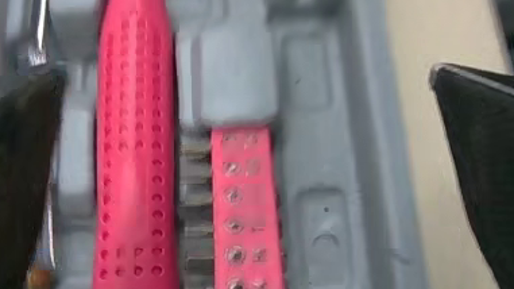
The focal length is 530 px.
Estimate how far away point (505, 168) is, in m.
0.07
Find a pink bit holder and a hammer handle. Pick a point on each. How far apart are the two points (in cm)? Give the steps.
Pink bit holder: at (242, 219), depth ≈ 13.6 cm
Hammer handle: at (128, 151), depth ≈ 14.2 cm
Difference across the image ≈ 3.5 cm
Depth difference = 14.2 − 13.6 = 0.6 cm
Distance = √(difference across the image² + depth difference²) = √(3.5² + 0.6²) = 3.6 cm
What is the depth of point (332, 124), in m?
0.16
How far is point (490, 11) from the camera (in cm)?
18.0
